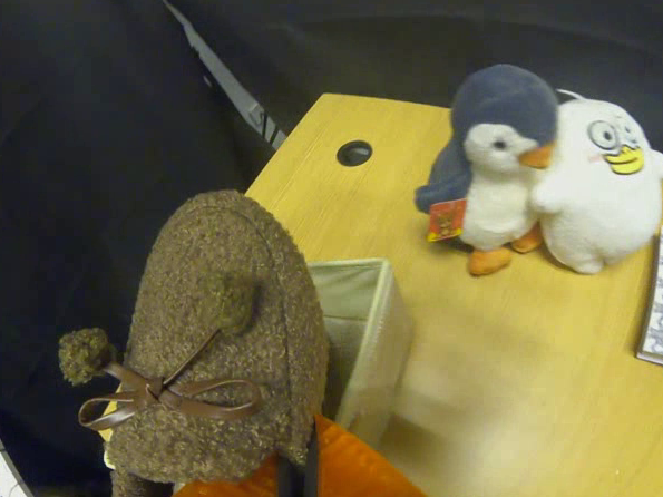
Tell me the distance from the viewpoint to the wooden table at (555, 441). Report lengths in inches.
It's 10.5 inches away.
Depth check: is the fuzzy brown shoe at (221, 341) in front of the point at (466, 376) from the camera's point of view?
yes
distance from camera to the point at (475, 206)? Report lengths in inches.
Looks like 12.7 inches.
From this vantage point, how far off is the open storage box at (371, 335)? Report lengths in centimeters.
The open storage box at (371, 335) sits about 22.6 centimeters away.
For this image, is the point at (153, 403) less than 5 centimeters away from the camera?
no
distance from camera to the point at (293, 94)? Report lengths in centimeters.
It's about 79.6 centimeters away.
